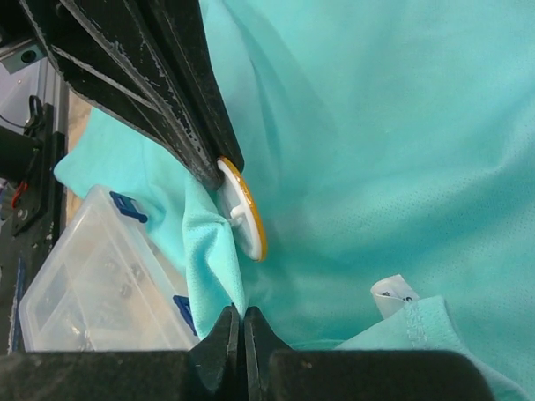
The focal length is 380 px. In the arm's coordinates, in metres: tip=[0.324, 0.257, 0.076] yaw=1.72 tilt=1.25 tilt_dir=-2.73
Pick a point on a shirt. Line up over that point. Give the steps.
Shirt: pixel (414, 131)
Going straight down, the gripper lands at: (294, 323)
Error right in the image ≈ 0.065 m
Error up in the image ≈ 0.087 m
Image right, in the arm's axes = (cos(yaw), sin(yaw)) = (cos(1.72), sin(1.72)) = (-0.149, 0.989)
Image up, in the arm's axes = (-sin(yaw), cos(yaw)) = (-0.989, -0.149)
Move = error right * image right + error up * image up = 0.065 * (-0.149, 0.989) + 0.087 * (-0.989, -0.149) = (-0.096, 0.051) m
Goal = tip + move = (0.324, 0.257) + (-0.096, 0.051) = (0.228, 0.308) m
Distance to move = sqrt((-0.096)^2 + 0.051^2) = 0.109 m
Lined up to begin with (within 0.02 m)? 0.109 >= 0.02, so no
